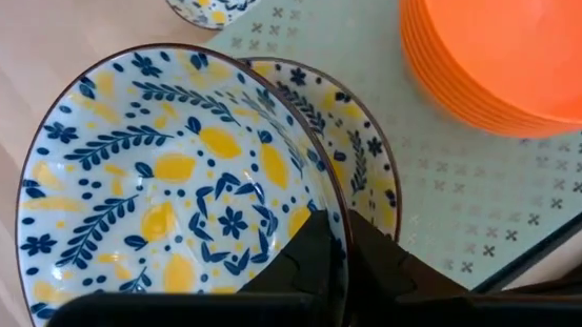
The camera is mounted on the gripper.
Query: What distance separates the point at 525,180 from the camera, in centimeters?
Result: 19.4 cm or so.
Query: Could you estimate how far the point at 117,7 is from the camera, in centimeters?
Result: 37.7 cm.
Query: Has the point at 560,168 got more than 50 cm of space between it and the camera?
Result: nope
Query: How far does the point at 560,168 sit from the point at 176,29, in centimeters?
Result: About 36.2 cm apart.
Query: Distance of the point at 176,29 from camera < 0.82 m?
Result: yep
